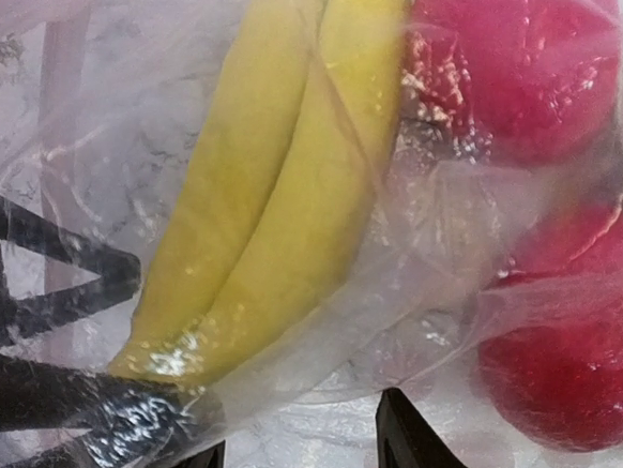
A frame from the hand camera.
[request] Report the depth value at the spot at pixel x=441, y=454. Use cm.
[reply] Maybe 6.3 centimeters.
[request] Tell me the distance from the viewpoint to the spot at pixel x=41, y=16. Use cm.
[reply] I'd estimate 20.7 centimeters.
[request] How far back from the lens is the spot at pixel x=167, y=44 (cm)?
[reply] The spot at pixel x=167, y=44 sits about 18.9 centimeters away.
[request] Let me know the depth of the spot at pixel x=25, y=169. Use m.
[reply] Roughly 0.198 meters from the viewpoint.
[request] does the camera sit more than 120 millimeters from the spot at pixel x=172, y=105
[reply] Yes
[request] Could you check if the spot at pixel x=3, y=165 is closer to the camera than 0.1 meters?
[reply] No
